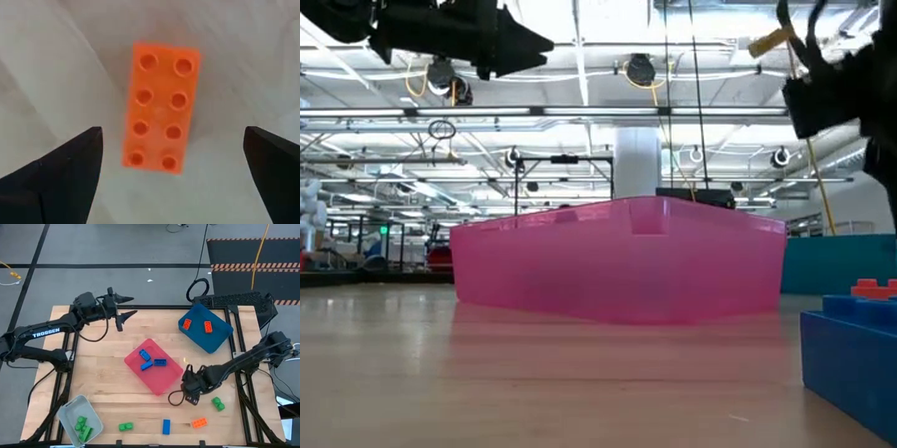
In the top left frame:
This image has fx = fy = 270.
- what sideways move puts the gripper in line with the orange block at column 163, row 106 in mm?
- Left 3 mm
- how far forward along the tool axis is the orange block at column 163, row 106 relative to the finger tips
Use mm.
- 22 mm
